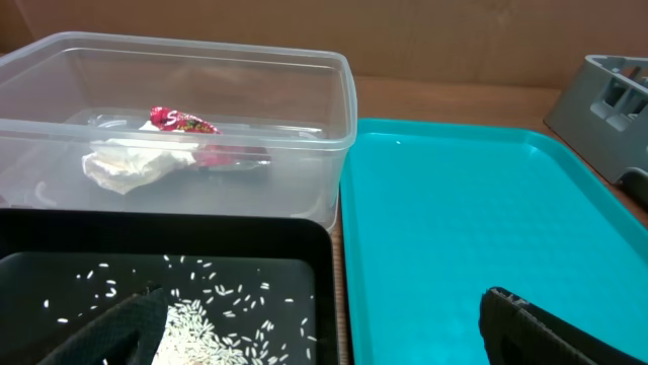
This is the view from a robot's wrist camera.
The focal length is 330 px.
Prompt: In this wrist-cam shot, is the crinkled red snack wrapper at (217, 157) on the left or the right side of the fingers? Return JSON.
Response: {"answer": "left"}

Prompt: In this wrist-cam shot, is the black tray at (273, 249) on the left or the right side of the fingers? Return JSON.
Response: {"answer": "left"}

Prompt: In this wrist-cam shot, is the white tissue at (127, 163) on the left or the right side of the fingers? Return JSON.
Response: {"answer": "left"}

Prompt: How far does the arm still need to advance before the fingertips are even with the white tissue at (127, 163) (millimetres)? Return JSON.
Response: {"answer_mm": 172}

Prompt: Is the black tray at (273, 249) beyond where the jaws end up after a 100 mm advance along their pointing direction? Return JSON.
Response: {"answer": true}

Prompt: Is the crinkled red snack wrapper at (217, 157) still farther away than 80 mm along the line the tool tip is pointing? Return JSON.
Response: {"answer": true}

